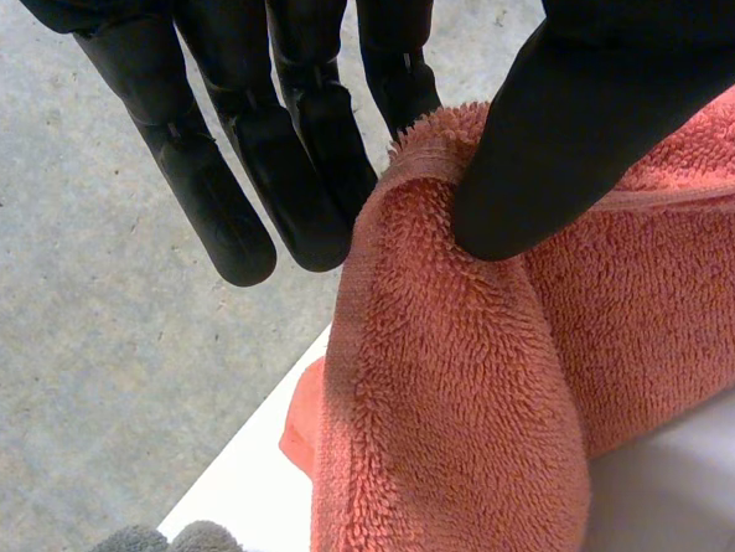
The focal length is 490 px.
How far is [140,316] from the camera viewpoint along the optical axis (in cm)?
58.6

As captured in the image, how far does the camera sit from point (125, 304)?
1.905ft

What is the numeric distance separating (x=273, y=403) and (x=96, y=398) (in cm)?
20.5

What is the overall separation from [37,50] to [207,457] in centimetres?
51.4

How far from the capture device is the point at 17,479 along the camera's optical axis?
0.55 metres

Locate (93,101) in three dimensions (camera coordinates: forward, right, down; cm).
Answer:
(56.8, -31.9, -20.4)

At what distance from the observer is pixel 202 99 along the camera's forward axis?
23.78 inches

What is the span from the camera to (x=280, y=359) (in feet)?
2.10

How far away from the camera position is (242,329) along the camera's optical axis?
2.044ft

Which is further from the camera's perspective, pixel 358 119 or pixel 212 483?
pixel 358 119

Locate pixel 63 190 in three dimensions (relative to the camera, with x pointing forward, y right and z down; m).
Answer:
(0.559, -0.348, -0.098)

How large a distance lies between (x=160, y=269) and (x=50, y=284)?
118mm

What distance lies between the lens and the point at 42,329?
1.819 feet

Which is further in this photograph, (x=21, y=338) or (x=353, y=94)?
(x=353, y=94)

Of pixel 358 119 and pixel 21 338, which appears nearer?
pixel 21 338

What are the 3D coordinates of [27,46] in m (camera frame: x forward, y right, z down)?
(0.548, -0.380, -0.257)

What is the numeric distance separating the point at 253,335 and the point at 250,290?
0.06m

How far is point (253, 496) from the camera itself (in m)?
0.42

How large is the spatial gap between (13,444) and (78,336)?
135 mm

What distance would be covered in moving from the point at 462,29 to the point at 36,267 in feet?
2.13

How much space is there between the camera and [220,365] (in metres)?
0.61
